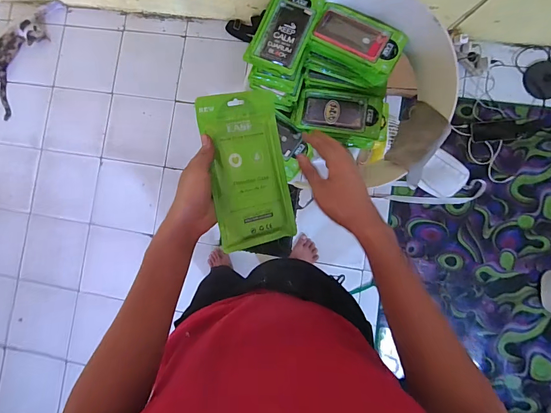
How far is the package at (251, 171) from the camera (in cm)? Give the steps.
Edge pixels: (232, 92), (259, 246)
Real size ≈ 21.6 cm
Apparent size = sqrt((259 - 232)^2 + (246 - 92)^2) = 156 px
Focal length ≈ 340 px
Distance = focal length * real size / apparent size = 340 * 21.6 / 156 = 47.1 cm
